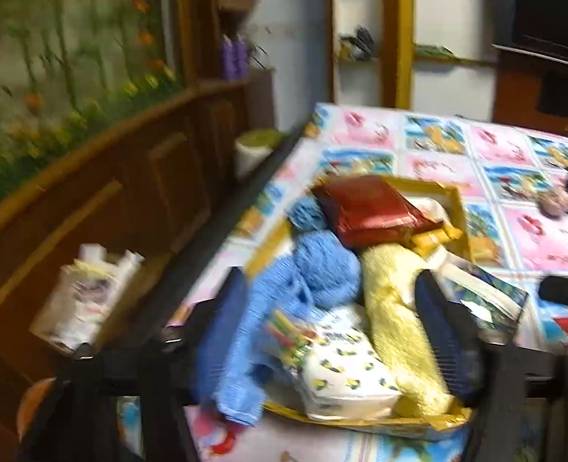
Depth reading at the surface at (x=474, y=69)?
Roughly 127.8 cm
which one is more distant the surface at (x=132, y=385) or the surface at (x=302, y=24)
The surface at (x=302, y=24)
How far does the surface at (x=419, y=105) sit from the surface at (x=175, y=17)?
Roughly 130.9 cm
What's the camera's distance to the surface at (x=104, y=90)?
Roughly 88.7 cm
